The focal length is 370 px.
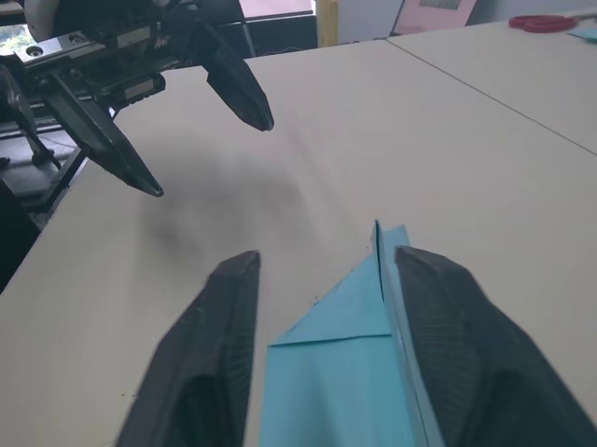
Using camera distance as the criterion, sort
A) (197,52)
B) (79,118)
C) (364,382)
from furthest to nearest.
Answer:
(197,52), (79,118), (364,382)

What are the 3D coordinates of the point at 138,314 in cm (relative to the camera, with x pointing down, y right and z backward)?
(4.4, -7.8, -17.6)

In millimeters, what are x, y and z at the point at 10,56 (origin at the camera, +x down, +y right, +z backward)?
(-74, -128, -160)

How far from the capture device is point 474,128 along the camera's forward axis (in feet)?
0.986

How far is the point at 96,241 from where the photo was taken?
22.4 cm

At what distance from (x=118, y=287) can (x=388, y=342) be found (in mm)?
140

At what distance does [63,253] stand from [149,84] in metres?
0.115

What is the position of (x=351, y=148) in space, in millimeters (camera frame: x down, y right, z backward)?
(-59, 41, -291)

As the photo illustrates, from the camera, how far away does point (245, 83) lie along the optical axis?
216mm

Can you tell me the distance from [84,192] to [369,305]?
230 mm

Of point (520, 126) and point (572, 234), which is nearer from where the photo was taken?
point (572, 234)

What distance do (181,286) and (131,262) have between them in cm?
4.0

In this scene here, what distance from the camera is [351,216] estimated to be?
0.729 feet

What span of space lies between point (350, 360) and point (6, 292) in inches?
7.36

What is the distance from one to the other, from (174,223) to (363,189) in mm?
125

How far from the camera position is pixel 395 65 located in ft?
1.480

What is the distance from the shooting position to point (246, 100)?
8.64 inches

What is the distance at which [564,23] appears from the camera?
0.538 meters

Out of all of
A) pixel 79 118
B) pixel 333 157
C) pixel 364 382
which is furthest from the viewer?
pixel 333 157

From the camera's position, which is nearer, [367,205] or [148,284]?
[148,284]

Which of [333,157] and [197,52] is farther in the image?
[333,157]

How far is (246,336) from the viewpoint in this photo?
0.244 ft

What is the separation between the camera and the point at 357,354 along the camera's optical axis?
0.147m
